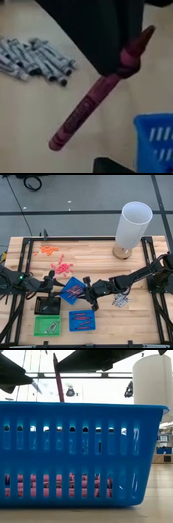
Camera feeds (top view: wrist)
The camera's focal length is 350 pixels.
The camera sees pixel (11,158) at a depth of 13.2 in.
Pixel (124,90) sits 17.6 in from the camera.
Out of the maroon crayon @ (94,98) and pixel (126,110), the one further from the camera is pixel (126,110).
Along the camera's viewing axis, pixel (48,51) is 19.4 in out.
